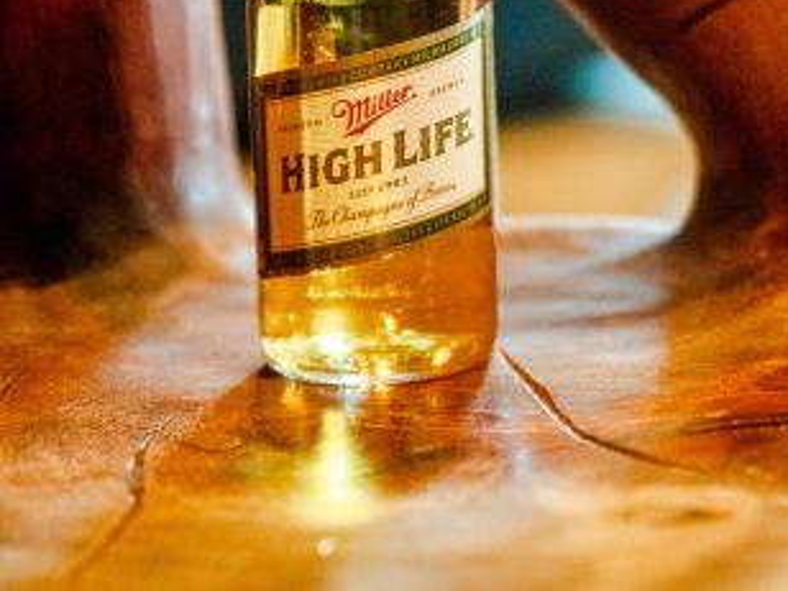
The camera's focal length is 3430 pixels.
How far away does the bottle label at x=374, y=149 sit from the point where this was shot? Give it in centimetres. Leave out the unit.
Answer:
87.0
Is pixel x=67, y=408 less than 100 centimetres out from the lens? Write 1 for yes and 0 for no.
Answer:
1
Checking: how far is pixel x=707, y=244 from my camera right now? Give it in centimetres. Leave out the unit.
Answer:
99.3
